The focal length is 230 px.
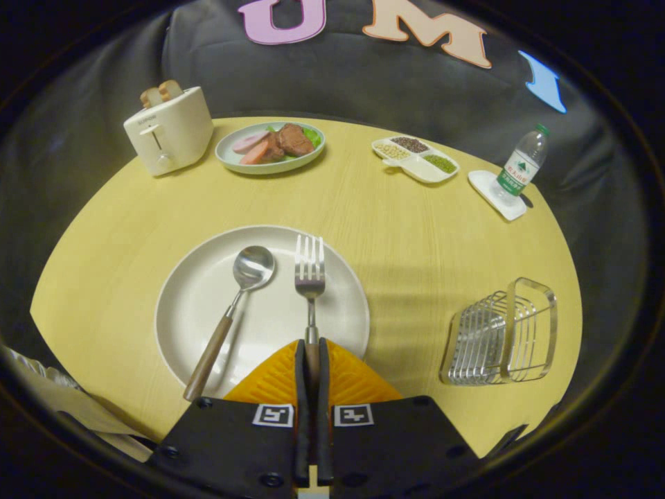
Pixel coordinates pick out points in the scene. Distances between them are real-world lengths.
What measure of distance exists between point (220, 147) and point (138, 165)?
0.27 metres

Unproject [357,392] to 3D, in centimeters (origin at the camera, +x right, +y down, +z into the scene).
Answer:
(1.2, 7.0, 7.9)

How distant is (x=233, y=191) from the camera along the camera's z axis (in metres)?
0.33

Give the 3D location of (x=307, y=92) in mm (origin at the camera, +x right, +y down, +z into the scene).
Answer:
(-64, -543, 522)

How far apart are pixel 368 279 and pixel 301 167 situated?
25.5cm

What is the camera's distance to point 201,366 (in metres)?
0.14

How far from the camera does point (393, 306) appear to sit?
0.24 meters

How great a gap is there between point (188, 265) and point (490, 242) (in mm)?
429

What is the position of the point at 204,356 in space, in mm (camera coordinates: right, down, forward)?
(-107, 103, 149)

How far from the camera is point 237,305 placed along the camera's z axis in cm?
21.5

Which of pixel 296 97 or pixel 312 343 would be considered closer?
pixel 312 343

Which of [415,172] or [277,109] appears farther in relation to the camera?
[277,109]

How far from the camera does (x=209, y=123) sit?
16.22 inches

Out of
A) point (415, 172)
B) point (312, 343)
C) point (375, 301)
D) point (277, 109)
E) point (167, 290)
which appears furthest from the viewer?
point (277, 109)

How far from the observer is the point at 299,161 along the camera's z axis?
33.9cm

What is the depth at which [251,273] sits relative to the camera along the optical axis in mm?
228

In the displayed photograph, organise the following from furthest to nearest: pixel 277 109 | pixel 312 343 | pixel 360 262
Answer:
pixel 277 109 → pixel 360 262 → pixel 312 343

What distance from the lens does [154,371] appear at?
0.16 m

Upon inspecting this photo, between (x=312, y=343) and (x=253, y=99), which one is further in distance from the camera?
(x=253, y=99)

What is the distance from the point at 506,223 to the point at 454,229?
148 millimetres

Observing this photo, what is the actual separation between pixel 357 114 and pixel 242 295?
2.130ft

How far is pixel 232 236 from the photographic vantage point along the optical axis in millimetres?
235

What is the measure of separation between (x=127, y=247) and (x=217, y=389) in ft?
0.95
